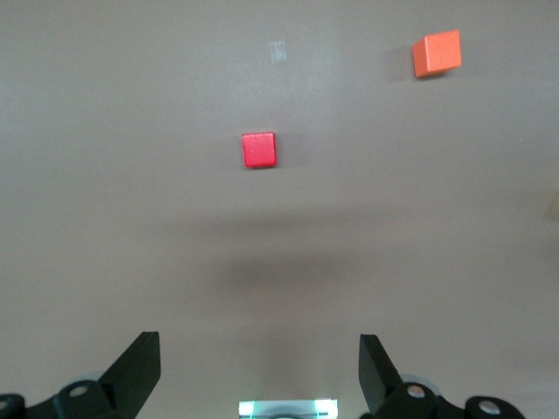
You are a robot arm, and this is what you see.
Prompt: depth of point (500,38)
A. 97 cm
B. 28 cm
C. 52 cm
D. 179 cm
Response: C. 52 cm

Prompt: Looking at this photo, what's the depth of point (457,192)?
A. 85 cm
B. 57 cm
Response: B. 57 cm

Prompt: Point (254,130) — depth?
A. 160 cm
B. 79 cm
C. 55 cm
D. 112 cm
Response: C. 55 cm

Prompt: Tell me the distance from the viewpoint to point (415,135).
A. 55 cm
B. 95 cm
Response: A. 55 cm

